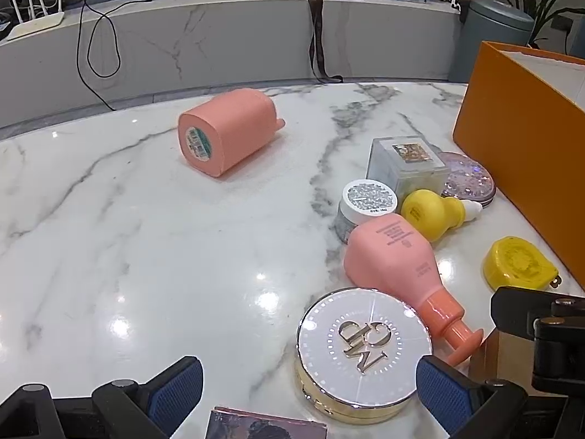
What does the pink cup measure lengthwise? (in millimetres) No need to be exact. ~89mm
